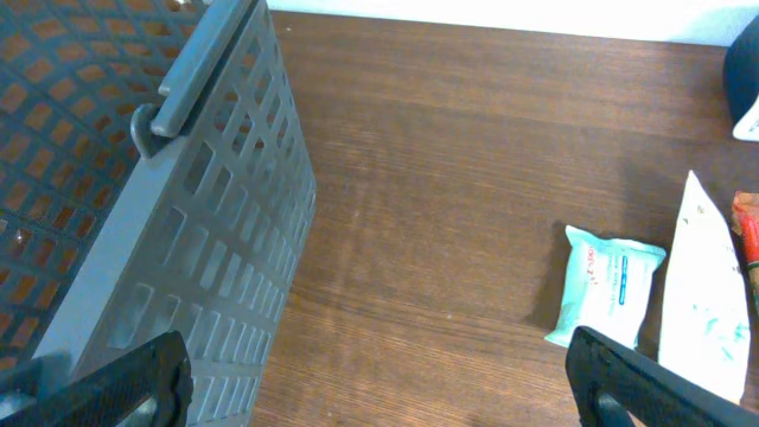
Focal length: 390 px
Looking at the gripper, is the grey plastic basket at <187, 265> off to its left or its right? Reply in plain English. To line up with the grey plastic basket at <187, 265>, the gripper must shift left.
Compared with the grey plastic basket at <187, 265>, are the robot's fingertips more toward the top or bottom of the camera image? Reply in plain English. The robot's fingertips are closer to the bottom edge than the grey plastic basket at <187, 265>.
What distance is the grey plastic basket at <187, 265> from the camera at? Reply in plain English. The range from the camera to the grey plastic basket at <187, 265> is 8 in.
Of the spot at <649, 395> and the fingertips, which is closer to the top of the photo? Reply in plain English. The fingertips are closer to the top edge than the spot at <649, 395>.
